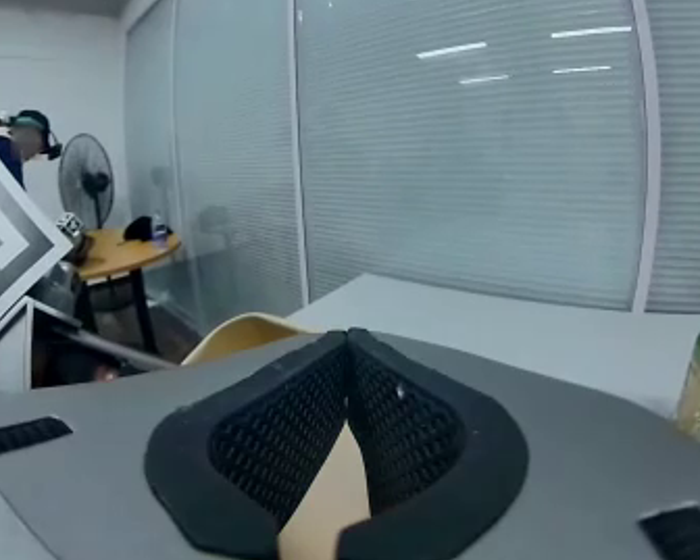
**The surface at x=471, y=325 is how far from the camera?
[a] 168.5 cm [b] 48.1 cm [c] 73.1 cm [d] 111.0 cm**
c

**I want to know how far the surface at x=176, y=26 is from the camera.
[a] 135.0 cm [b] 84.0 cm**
a

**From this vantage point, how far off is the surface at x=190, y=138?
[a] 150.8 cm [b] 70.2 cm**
a

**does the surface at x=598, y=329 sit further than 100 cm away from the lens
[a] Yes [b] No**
b

